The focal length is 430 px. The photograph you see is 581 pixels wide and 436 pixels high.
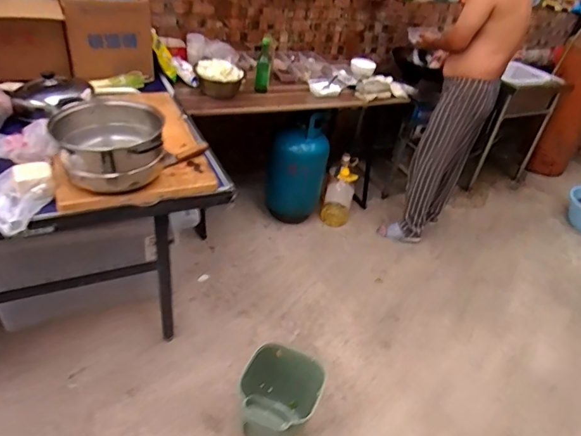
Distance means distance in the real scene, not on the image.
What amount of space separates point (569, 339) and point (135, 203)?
1922mm

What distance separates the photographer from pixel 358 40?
2.302 meters

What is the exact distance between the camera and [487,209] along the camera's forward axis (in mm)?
2600

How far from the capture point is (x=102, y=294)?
68.15 inches

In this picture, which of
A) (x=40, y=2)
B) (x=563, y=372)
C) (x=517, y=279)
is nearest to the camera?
(x=40, y=2)

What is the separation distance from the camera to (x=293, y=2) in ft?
6.772

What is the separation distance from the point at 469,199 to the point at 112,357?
85.17 inches

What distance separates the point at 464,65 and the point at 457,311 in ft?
3.604

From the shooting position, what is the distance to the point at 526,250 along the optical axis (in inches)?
90.30

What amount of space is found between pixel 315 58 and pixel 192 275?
1.282 meters

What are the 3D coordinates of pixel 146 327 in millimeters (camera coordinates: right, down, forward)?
(-557, 423, 1682)

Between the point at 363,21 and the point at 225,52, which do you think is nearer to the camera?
the point at 225,52

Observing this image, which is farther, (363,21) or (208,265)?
(363,21)

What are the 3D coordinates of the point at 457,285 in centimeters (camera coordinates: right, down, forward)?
(80.7, 32.5, 204.8)

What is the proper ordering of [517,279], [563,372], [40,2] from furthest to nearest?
[517,279] → [563,372] → [40,2]

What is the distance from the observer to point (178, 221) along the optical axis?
153.9 centimetres

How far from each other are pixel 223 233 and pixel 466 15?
1.479 metres

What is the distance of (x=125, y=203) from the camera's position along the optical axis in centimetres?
118.7

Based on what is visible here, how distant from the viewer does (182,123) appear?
5.025ft

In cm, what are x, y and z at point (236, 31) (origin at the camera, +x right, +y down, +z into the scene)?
(-25.5, -88.0, 203.8)

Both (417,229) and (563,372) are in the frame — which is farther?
(417,229)

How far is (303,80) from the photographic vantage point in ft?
6.595

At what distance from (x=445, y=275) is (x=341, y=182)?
693 mm
